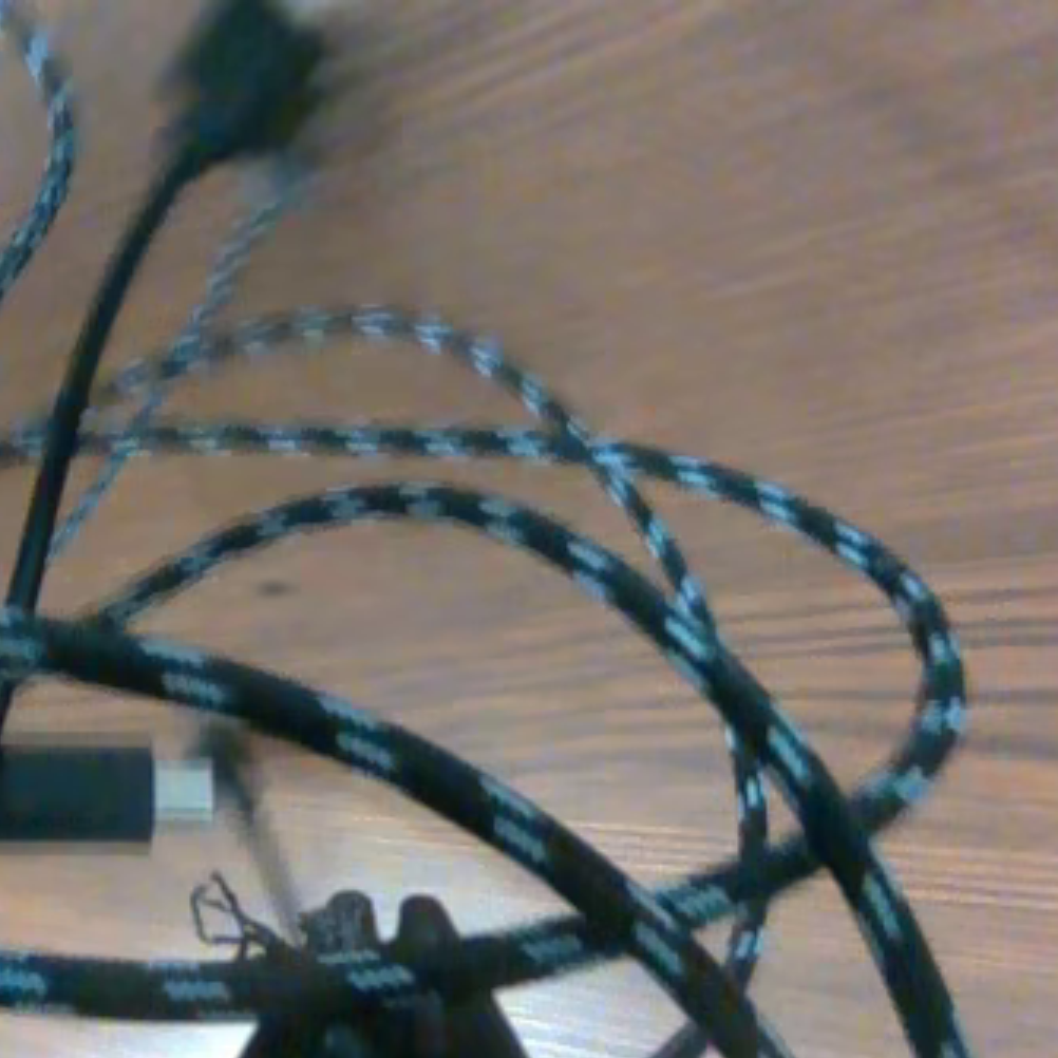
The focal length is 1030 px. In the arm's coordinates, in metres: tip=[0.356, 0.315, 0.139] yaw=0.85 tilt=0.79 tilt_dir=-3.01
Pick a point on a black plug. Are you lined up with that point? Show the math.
Black plug: at (245, 80)
Going straight down, the gripper lands at: (823, 771)
Gap right in the picture ≈ -0.164 m
Gap up in the picture ≈ 0.196 m
Picture right, in the arm's axes = (cos(yaw), sin(yaw)) = (cos(0.85), sin(0.85)) = (0.660, 0.751)
Picture up, in the arm's axes = (-sin(yaw), cos(yaw)) = (-0.751, 0.660)
Move = gap right * picture right + gap up * picture up = -0.164 * (0.660, 0.751) + 0.196 * (-0.751, 0.660) = (-0.255, 0.006) m
Target = tip + move = (0.356, 0.315) + (-0.255, 0.006) = (0.101, 0.321) m
Length of the move = sqrt((-0.255)^2 + 0.006^2) = 0.255 m
Lined up (within 0.02 m)? 0.255 >= 0.02, so no
